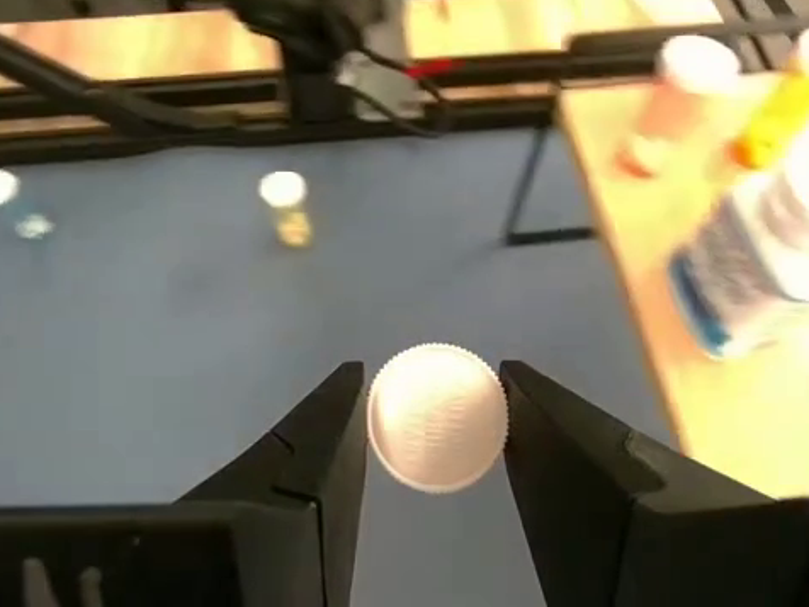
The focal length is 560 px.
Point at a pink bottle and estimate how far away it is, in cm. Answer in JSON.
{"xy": [434, 417], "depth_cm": 9.8}
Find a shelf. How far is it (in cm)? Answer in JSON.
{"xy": [806, 403], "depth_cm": 21.5}
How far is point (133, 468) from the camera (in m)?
0.35
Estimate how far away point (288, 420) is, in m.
0.08
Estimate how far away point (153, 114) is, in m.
0.45
